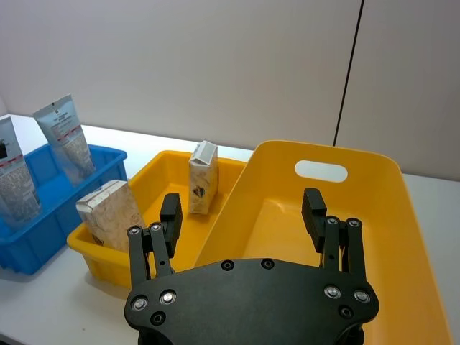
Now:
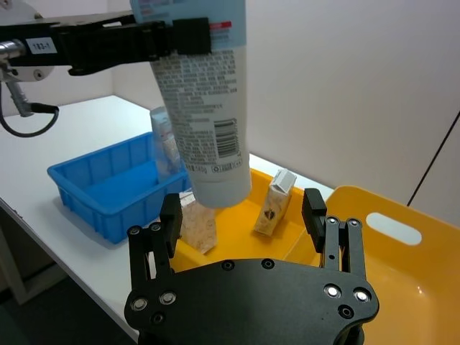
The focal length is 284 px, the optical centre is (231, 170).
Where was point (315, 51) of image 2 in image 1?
[204, 14]
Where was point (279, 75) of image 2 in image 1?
[177, 48]
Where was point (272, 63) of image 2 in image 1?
[166, 37]
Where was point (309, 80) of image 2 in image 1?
[207, 47]
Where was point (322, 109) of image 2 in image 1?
[228, 74]
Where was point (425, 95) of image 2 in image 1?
[317, 37]
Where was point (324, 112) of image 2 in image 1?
[231, 76]
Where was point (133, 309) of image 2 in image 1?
on the gripper
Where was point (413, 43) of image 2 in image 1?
out of view
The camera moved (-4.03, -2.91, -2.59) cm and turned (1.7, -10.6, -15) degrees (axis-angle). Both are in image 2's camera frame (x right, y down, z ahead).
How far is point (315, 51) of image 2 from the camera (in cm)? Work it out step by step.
Match in image 1: (204, 14)
Lens distortion: small
With the camera's turn undone = (204, 14) rotated by (-1.7, 10.6, 15) degrees = (296, 28)
Disparity in y = 28 - 51 = -23 px
Pixels from centre = 28 - 170 = -142 px
Depth = (focal length * move down - pixels from centre * move ahead) / disparity = (284 * (-2.91) - (-142) * (-2.59)) / (-23) = (-826.44 - 367.78) / (-23) = -1194.22 / (-23) = 51.9 cm
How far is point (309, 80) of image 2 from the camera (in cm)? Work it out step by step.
Match in image 1: (207, 47)
Lens distortion: small
With the camera's turn undone = (207, 47) rotated by (-1.7, 10.6, 15) degrees = (291, 60)
Disparity in y = 60 - 80 = -20 px
Pixels from centre = 60 - 170 = -110 px
Depth = (focal length * move down - pixels from centre * move ahead) / disparity = (284 * (-2.91) - (-110) * (-2.59)) / (-20) = (-826.44 - 284.9) / (-20) = -1111.34 / (-20) = 55.6 cm
